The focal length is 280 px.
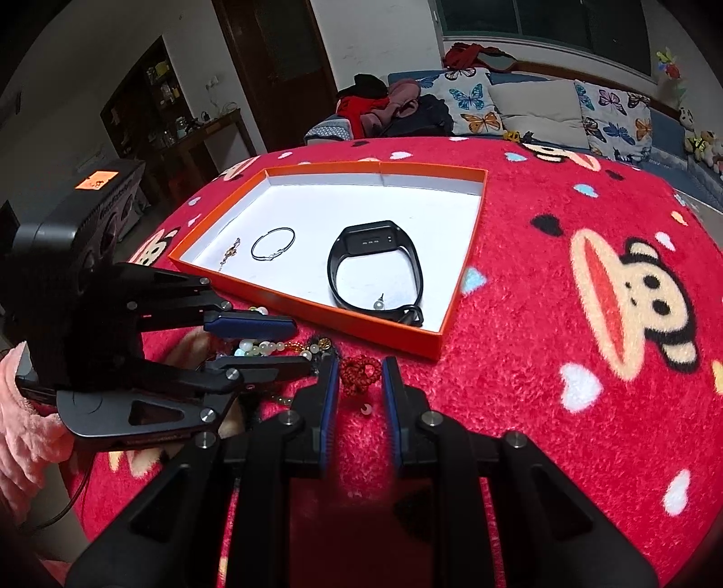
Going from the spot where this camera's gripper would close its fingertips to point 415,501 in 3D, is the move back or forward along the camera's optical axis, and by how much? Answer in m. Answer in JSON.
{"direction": "back", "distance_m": 0.025}

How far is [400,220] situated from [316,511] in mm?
232

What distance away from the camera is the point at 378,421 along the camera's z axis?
0.139m

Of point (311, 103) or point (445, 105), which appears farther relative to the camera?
point (311, 103)

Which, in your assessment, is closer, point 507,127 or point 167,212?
point 507,127

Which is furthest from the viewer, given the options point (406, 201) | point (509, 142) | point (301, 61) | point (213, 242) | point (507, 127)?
point (301, 61)

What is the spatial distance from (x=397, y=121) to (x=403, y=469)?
1.529 m

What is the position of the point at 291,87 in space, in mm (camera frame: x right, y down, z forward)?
(-608, -1762, 1817)

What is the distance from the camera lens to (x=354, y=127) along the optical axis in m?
1.210

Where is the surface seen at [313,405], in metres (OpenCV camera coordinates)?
(-0.016, 0.037, 0.087)

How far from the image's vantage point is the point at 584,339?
13.5 cm

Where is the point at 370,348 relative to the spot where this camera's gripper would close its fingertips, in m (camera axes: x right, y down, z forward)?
(0.004, -0.003, 0.042)

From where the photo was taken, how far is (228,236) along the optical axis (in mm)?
304

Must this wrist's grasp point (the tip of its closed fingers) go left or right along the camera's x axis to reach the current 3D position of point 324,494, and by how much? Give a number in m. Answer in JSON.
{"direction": "left", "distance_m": 0.020}

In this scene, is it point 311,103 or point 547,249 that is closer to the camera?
point 547,249

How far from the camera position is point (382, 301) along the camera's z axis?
7.41 inches

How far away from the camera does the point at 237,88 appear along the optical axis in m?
1.780

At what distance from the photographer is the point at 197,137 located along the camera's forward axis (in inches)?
65.54

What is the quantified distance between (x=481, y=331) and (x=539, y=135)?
1.551 meters

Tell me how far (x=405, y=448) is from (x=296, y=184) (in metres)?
0.354

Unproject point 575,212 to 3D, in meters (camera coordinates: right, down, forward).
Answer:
(0.213, -0.082, 0.208)

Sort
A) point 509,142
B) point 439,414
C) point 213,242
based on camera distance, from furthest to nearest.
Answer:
1. point 509,142
2. point 213,242
3. point 439,414

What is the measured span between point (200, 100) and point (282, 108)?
0.974m

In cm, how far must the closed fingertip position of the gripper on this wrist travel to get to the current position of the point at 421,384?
4.0

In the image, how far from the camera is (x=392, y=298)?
0.619 feet

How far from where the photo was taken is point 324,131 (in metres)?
1.167

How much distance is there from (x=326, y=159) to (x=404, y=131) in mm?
1034
